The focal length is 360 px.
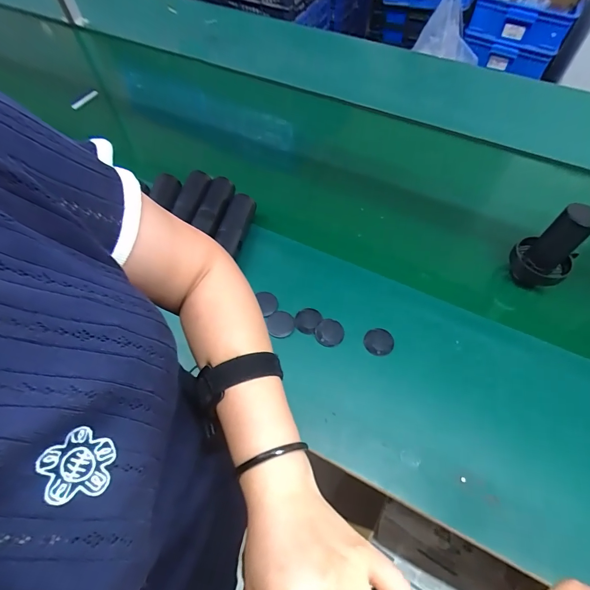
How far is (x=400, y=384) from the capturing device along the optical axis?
1.961ft

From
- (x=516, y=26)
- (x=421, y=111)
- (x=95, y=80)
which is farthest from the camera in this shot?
(x=516, y=26)

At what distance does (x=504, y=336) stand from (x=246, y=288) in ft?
1.659

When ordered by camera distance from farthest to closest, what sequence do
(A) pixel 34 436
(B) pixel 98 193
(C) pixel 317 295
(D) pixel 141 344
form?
1. (C) pixel 317 295
2. (B) pixel 98 193
3. (D) pixel 141 344
4. (A) pixel 34 436

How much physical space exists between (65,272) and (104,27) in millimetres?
1590

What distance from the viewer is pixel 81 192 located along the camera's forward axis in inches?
9.10

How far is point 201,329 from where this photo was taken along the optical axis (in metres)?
0.309

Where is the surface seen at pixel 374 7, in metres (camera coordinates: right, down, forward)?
(0.395, -1.425, 1.781)

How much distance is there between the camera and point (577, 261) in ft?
3.472

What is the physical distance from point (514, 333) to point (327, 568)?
0.558 meters

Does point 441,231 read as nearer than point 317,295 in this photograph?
No

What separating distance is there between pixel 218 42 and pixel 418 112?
709 millimetres

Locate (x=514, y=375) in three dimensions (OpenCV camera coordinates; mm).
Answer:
(363, 133, 593)

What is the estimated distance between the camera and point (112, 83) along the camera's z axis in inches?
55.78

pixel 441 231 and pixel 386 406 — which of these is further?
pixel 441 231

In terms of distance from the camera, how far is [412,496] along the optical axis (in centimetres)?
51.1

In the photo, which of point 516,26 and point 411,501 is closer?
point 411,501

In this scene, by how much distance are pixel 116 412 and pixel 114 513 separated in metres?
0.050

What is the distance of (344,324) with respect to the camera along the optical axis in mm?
643

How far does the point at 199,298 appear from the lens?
0.311m

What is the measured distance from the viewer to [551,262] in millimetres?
647

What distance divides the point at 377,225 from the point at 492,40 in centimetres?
129.2

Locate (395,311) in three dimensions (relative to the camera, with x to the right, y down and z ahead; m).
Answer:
(0.184, 0.030, 0.654)
